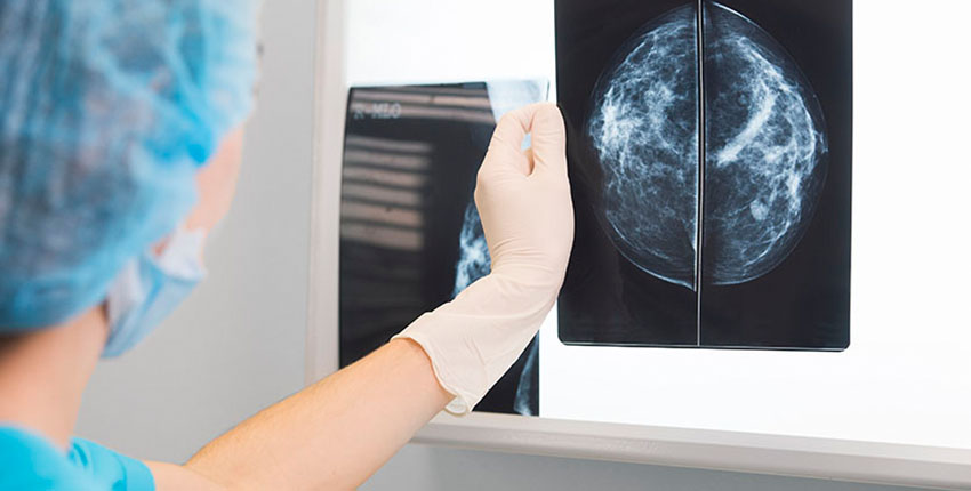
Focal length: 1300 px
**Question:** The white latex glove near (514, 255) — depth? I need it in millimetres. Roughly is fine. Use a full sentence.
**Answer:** From the viewpoint of this photo, the white latex glove near (514, 255) is 835mm away.

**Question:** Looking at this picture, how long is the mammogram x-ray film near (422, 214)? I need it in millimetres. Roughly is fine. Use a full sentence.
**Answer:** In the real world, the longest dimension of the mammogram x-ray film near (422, 214) is about 232mm.

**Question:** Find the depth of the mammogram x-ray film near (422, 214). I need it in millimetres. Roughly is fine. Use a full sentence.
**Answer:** Relative to the camera, the mammogram x-ray film near (422, 214) sits at a depth of 908mm.

